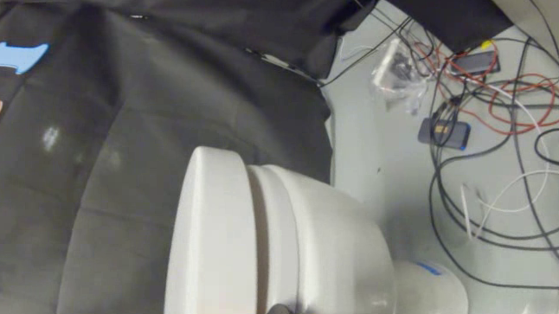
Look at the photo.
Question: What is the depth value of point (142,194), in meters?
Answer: Approximately 0.624 m.

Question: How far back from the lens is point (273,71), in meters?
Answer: That's 0.971 m.

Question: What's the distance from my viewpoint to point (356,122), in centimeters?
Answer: Its depth is about 76.6 cm.

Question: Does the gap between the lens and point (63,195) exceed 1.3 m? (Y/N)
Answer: N

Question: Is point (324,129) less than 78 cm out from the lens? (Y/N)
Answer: N

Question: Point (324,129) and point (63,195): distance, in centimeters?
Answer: approx 82.0 cm

